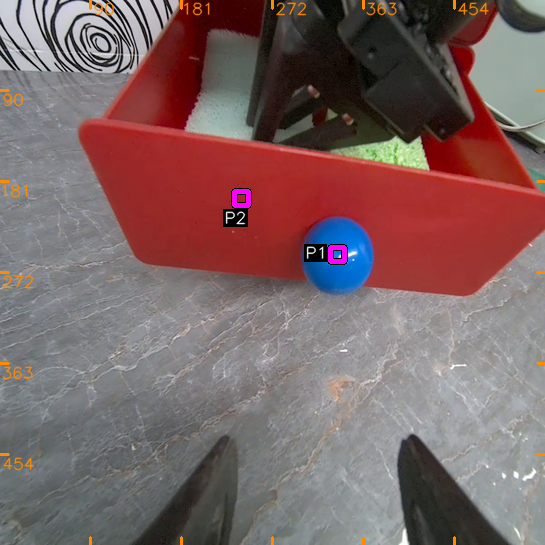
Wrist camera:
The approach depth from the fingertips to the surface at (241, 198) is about 5.6 cm.
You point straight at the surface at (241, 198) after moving 2.9 cm left and 5.9 cm up.
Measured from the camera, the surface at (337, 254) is 11.6 cm away.
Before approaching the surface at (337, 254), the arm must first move 0.8 cm right and 4.2 cm up.
